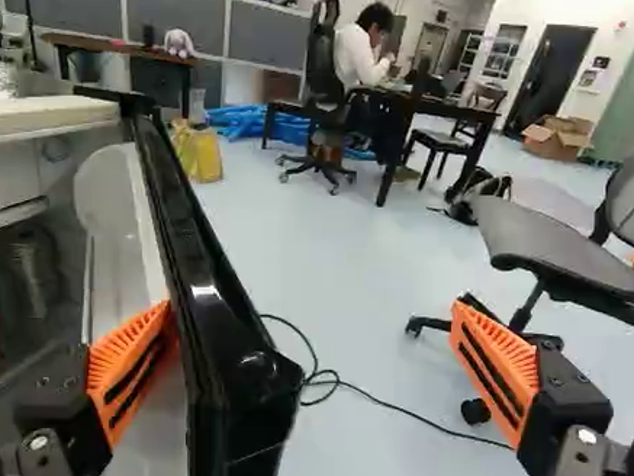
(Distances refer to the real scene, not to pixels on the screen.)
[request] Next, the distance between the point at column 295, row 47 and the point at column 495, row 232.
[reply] 133.1 inches
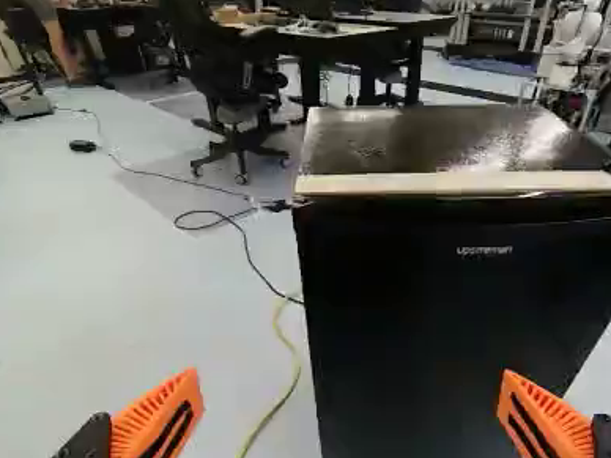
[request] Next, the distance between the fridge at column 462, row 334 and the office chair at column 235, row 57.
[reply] 75.8 inches
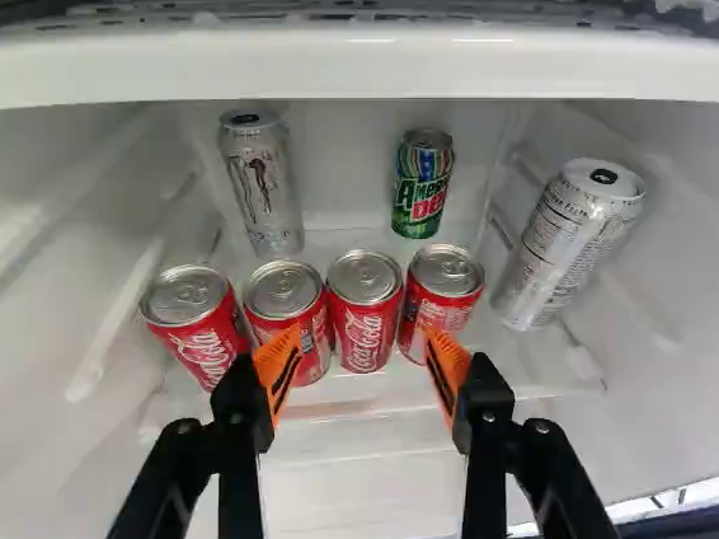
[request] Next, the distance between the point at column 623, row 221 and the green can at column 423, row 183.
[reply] 7.4 inches
